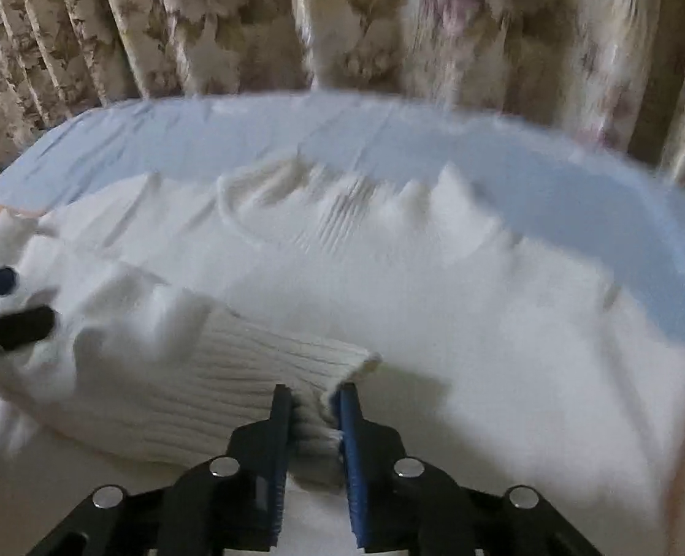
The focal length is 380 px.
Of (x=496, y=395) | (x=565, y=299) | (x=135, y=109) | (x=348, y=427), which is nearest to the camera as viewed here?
(x=348, y=427)

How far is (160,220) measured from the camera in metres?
0.237

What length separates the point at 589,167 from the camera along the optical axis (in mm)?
262

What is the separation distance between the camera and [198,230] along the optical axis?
226mm

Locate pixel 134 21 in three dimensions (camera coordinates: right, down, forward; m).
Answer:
(-0.376, -0.501, 0.515)

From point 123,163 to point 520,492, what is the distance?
0.390 metres

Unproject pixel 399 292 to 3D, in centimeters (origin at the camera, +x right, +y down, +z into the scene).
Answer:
(2.8, 0.7, 18.4)

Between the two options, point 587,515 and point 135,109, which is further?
point 135,109

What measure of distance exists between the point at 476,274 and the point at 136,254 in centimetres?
20.3

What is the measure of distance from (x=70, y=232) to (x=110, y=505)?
0.261 metres

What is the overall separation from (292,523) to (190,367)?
0.245 feet

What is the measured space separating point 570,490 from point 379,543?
0.328 ft

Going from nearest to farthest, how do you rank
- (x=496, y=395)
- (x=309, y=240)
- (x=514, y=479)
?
(x=514, y=479)
(x=496, y=395)
(x=309, y=240)

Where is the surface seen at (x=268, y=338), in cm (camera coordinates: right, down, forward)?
(-2.9, 2.4, 14.6)

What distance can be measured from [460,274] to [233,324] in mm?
114

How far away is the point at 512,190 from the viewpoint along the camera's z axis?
0.797ft

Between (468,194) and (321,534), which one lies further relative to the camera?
(468,194)

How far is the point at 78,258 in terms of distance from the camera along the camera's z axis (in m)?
0.200

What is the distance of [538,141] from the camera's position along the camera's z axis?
0.949 feet

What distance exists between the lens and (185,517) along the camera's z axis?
5.6cm

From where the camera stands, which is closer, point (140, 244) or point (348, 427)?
point (348, 427)

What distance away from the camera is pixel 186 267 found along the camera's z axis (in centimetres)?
20.5

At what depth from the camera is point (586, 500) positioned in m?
0.107
